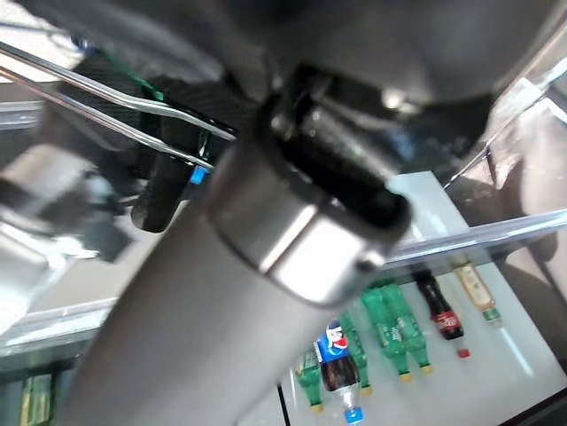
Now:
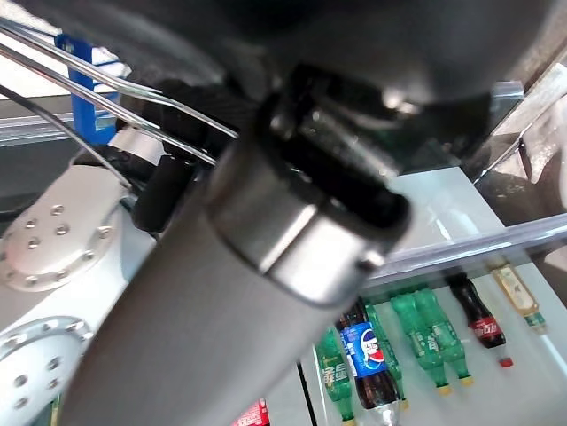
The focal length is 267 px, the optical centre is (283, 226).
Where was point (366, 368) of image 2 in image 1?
[330, 354]
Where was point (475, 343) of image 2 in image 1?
[436, 335]
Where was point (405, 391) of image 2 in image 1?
[369, 379]
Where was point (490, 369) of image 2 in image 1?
[448, 359]
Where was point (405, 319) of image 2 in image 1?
[372, 312]
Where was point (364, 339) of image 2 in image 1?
[329, 327]
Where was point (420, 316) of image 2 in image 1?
[386, 309]
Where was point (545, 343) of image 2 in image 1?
[502, 336]
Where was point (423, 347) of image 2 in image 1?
[388, 338]
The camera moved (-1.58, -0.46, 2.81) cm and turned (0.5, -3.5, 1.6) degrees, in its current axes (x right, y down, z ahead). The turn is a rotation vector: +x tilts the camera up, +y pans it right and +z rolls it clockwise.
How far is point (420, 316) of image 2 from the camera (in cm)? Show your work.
Match in image 1: (386, 309)
Lens distortion: small
Without the rotation = (386, 309) rotated by (-0.5, 3.5, -1.6) degrees = (408, 311)
Shift in x = 408 − 420 = -12 px
Pixels from centre = 408 − 283 = 125 px
Depth = (focal length × move right − pixels from centre × move ahead) ÷ shift = (267 × (-1.58) − 125 × 2.81) ÷ (-12) = (-421.86 − 351.25) ÷ (-12) = -773.11 ÷ (-12) = 64.4 cm
